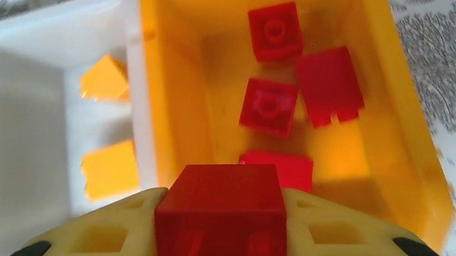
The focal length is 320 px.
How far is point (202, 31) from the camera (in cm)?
23.0
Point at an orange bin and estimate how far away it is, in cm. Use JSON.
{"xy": [391, 92], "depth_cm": 13.6}
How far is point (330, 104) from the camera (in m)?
0.181
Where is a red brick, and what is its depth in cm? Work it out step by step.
Position in the image: (221, 205)
Opposite edges: (155, 220), (285, 220)
Apparent size = 285 - 155 = 130 px
Physical size ≈ 2.9 cm
Distance = focal length · physical size / apparent size = 320 · 2.9 / 130 = 7.1 cm
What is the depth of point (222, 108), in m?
0.226
